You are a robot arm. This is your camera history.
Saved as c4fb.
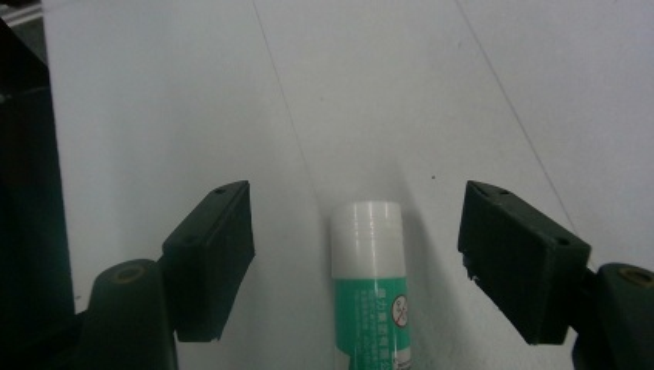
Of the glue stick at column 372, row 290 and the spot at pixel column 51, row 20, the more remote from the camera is the spot at pixel column 51, row 20.
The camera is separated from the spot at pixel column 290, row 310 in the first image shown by 13.0 cm.
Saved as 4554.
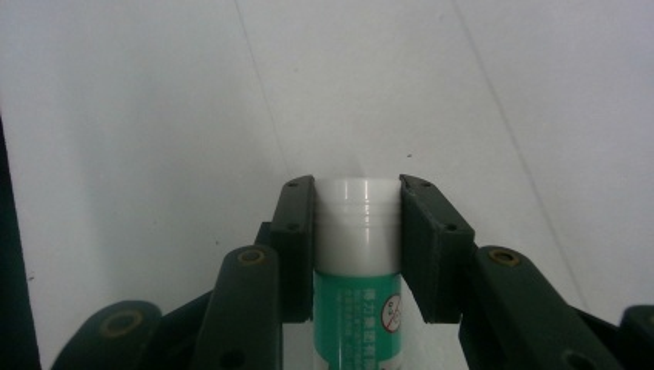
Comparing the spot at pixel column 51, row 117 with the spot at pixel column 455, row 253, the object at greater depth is the spot at pixel column 51, row 117.
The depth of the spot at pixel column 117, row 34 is 14.3 cm.
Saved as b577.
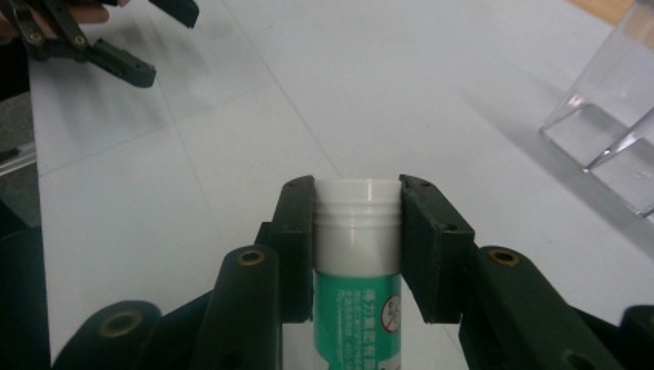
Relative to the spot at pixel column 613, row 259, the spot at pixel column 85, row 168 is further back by 5.2 cm.
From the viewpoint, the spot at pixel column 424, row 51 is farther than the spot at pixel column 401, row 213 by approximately 21.1 cm.
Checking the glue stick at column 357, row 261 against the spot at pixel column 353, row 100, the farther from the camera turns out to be the spot at pixel column 353, row 100.
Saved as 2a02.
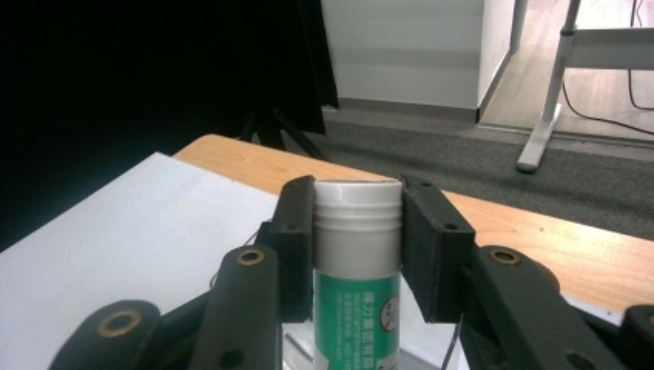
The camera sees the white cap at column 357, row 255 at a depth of 8.5 cm.
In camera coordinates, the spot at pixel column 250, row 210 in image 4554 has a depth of 13.2 cm.
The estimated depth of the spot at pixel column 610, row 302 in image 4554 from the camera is 12.7 cm.
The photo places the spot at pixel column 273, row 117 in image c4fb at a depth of 14.9 cm.
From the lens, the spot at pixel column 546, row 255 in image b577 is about 20.3 cm away.
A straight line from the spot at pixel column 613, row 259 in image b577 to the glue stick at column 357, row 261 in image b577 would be 20.1 cm long.
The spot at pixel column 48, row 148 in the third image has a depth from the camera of 26.2 cm.
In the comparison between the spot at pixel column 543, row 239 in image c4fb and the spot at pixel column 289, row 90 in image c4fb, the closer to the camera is the spot at pixel column 543, row 239 in image c4fb.
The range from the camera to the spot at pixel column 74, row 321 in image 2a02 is 31.7 cm.
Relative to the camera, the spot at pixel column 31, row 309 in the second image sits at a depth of 12.5 cm.
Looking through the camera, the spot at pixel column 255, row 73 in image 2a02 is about 137.7 cm away.
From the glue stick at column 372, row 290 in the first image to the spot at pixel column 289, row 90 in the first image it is 9.5 cm.
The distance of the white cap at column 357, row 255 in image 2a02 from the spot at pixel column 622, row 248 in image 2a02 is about 31.5 cm.
